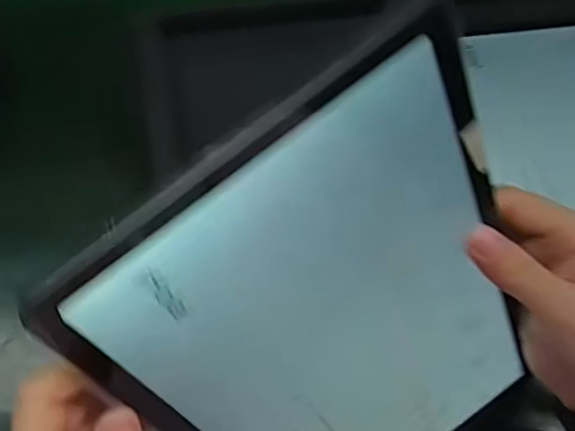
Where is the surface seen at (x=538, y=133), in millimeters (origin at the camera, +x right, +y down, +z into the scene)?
(247, -80, 605)

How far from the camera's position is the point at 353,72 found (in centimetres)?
18.9

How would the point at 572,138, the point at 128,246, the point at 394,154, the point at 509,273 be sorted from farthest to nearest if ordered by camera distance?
1. the point at 572,138
2. the point at 509,273
3. the point at 394,154
4. the point at 128,246

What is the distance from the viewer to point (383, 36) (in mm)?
185

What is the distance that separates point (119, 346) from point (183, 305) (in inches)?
1.01

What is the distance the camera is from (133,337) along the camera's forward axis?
0.649ft

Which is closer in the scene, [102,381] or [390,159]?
[102,381]

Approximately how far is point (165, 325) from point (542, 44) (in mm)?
498

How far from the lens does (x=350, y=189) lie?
231 mm

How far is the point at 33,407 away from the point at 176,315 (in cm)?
5.8

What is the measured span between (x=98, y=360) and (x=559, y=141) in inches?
20.38

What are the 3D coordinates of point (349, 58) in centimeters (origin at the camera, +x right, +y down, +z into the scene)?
(1.9, -4.8, 18.6)

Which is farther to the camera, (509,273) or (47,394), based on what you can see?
(509,273)

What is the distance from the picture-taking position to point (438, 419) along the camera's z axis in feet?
1.087

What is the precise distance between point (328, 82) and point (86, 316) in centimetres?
10.7

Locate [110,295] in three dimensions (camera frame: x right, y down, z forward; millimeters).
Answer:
(-57, 26, 187)

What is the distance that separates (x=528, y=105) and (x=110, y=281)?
20.85 inches

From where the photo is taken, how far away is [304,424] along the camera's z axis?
274 millimetres

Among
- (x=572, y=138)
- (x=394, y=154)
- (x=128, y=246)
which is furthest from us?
(x=572, y=138)

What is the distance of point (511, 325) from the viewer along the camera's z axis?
0.314 metres

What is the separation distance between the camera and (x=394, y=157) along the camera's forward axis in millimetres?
227

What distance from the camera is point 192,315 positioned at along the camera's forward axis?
0.680 feet

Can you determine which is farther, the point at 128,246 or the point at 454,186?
the point at 454,186
